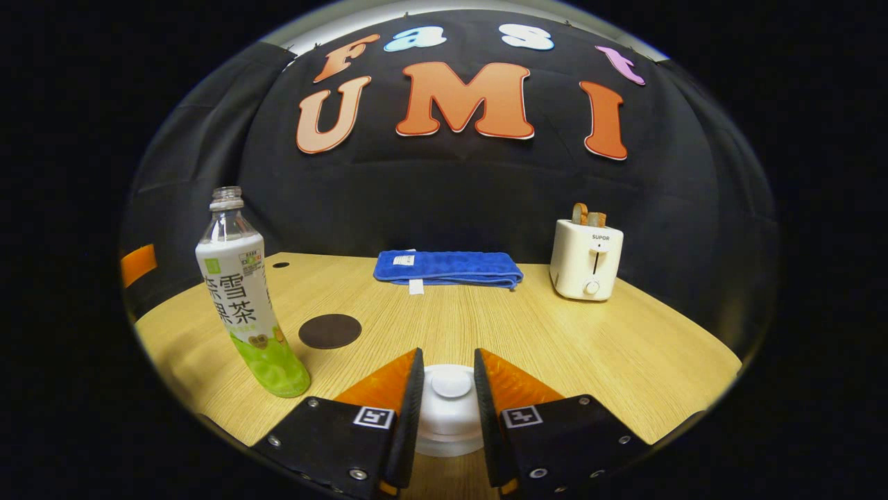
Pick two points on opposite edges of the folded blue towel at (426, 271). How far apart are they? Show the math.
Actual size: about 37.7 cm
Edge pixels: (374, 271), (521, 271)
Size in the image = 521 - 374 = 147 px
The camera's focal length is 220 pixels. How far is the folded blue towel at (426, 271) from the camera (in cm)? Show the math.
Distance from the camera = focal length * actual size / size in the image = 220 * 37.7 / 147 = 56.4 cm
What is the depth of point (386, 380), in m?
0.102
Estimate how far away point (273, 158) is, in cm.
59.7
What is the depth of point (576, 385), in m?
0.178
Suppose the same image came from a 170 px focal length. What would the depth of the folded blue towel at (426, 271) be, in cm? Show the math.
Distance from the camera = focal length * actual size / size in the image = 170 * 37.7 / 147 = 43.6 cm
